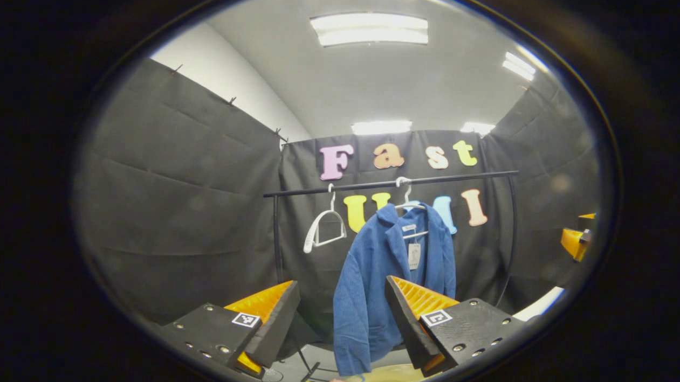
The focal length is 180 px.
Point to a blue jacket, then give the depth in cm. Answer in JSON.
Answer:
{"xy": [378, 282], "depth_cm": 36.8}

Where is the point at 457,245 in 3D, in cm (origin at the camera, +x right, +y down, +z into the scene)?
(74.3, 38.9, 85.5)

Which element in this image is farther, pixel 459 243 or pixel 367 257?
pixel 459 243

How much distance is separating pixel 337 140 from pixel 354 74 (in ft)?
4.30

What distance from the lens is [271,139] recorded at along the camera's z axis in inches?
56.82

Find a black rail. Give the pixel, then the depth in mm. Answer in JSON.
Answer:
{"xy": [389, 183], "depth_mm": 536}

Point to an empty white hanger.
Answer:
(322, 230)

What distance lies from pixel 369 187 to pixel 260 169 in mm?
995

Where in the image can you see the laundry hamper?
(380, 374)

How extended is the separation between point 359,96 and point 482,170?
2.07m

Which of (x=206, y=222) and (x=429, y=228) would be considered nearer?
(x=429, y=228)

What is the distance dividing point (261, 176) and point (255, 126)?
51.0cm

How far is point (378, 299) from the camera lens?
358 millimetres

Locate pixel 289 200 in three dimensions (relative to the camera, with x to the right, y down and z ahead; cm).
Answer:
(-39.7, 8.6, 130.7)

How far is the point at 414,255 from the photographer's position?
1.599 feet

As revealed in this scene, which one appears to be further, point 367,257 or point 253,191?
point 253,191

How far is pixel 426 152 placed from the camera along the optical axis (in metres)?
1.20

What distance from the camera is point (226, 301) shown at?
61.0 centimetres

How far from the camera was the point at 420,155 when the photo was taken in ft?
3.96

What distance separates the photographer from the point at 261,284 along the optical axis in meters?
0.92

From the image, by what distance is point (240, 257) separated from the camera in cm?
85.7
